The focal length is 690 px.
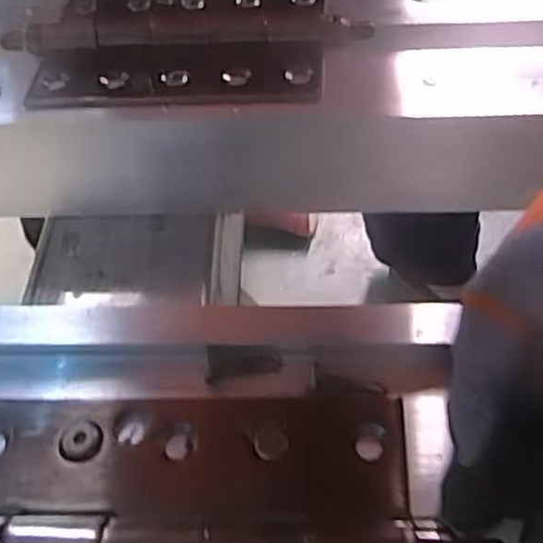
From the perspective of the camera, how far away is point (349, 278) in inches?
38.08

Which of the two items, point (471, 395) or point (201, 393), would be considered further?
point (201, 393)

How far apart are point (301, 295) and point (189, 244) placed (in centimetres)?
61.7

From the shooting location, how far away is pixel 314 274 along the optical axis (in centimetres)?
98.0

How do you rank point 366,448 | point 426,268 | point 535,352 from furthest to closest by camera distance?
1. point 426,268
2. point 366,448
3. point 535,352

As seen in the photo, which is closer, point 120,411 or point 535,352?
point 535,352

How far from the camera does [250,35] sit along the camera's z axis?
35.1 cm

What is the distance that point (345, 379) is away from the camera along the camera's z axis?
238mm

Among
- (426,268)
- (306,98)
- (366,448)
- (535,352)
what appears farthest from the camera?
(426,268)

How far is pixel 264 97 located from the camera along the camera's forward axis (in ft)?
1.07

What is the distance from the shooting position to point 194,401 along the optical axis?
0.24 m

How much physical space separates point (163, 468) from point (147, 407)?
0.076 ft

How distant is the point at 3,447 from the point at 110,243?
6.29 inches

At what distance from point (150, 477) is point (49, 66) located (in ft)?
0.75

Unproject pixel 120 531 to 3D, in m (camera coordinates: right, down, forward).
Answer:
(-0.045, 0.077, 0.215)

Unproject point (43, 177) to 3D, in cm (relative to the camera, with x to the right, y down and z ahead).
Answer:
(-12.8, -5.5, 39.3)

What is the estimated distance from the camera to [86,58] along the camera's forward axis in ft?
1.16

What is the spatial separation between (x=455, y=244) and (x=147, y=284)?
57.4cm

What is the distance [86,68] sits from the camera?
349 millimetres

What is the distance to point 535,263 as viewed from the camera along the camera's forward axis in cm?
18.7

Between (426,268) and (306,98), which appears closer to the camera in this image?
(306,98)

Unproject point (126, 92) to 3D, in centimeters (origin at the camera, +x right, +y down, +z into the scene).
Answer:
(-7.2, -9.0, 34.2)

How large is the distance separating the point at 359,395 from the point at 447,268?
65.2 cm
